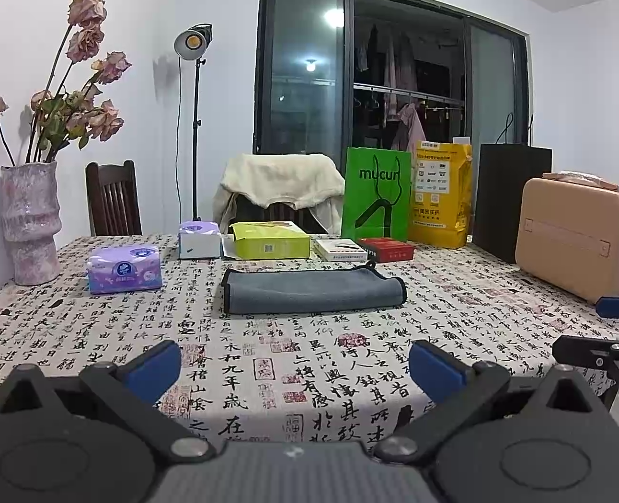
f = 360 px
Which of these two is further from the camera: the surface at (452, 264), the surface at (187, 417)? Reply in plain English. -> I'd go with the surface at (452, 264).
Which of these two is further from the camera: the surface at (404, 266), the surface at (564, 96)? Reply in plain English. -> The surface at (564, 96).
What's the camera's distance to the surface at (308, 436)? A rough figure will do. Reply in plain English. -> Close to 324 mm.
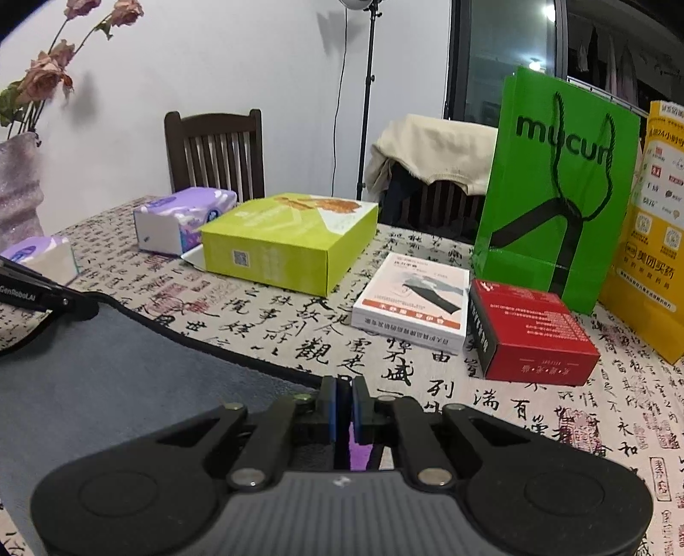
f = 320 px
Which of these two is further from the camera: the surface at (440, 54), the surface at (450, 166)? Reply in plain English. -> I'd go with the surface at (440, 54).
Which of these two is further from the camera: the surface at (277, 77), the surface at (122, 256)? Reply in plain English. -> The surface at (277, 77).
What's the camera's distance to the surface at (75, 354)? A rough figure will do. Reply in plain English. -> Close to 186 mm.
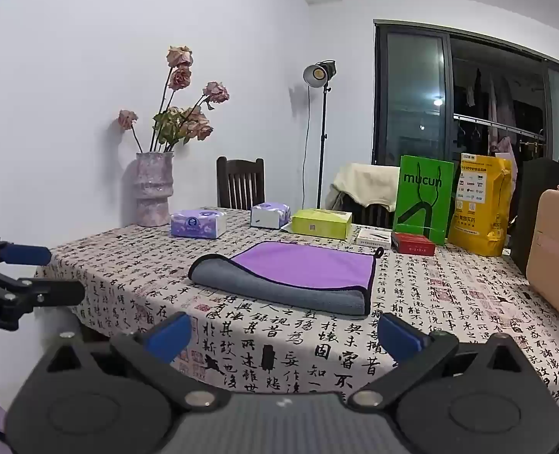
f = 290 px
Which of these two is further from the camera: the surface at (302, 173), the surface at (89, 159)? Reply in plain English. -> I'd go with the surface at (302, 173).
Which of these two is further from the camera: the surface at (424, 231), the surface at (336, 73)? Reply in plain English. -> The surface at (336, 73).
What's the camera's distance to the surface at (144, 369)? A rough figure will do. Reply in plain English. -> Close to 62 mm.
